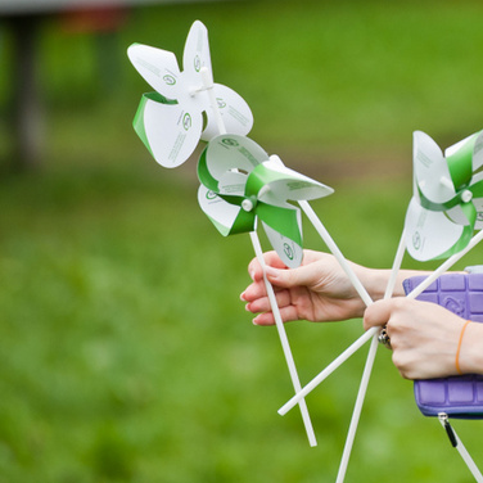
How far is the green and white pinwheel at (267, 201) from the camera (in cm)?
492.4
